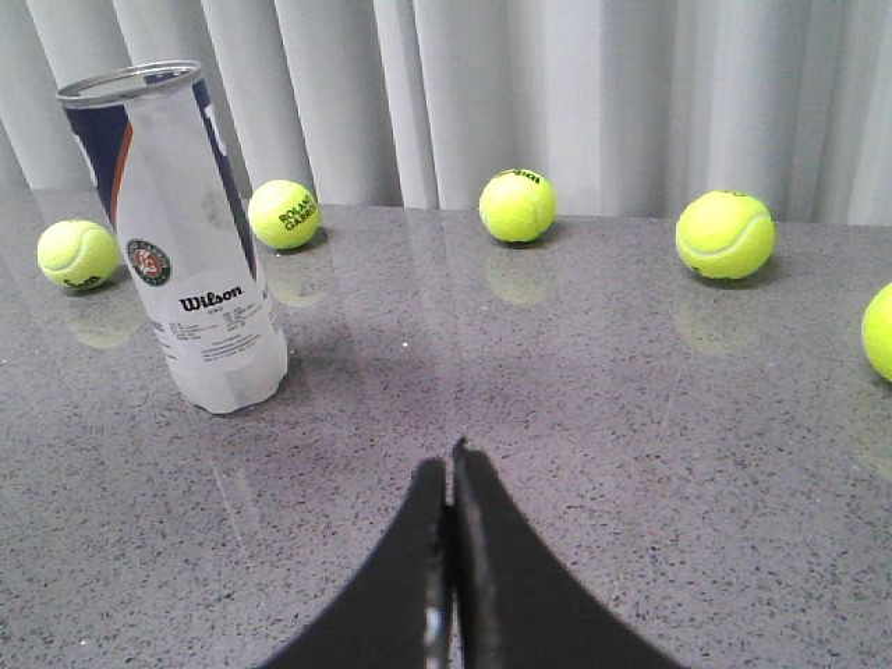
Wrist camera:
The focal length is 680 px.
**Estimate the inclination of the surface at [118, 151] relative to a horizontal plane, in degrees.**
around 84 degrees

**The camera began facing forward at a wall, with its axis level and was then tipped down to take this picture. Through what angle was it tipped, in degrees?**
around 30 degrees

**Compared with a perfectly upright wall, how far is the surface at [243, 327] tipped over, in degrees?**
around 3 degrees

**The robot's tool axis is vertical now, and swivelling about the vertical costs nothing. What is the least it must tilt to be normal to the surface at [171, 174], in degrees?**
around 85 degrees

